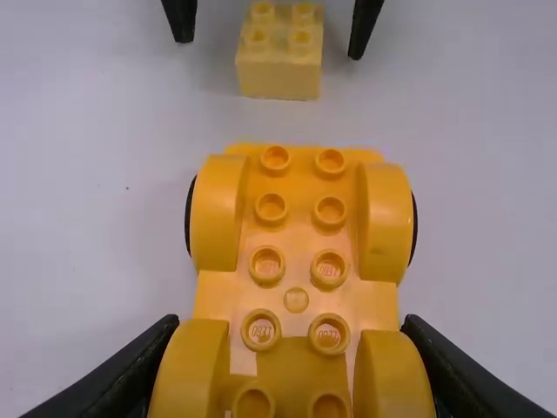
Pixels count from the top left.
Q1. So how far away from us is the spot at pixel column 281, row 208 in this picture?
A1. approximately 92 millimeters

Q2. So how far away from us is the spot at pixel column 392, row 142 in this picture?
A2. approximately 130 millimeters

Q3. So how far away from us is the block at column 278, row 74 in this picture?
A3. approximately 128 millimeters

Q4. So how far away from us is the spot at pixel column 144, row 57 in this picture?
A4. approximately 149 millimeters

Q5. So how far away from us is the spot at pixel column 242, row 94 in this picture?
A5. approximately 140 millimeters

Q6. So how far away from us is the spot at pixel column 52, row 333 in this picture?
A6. approximately 102 millimeters

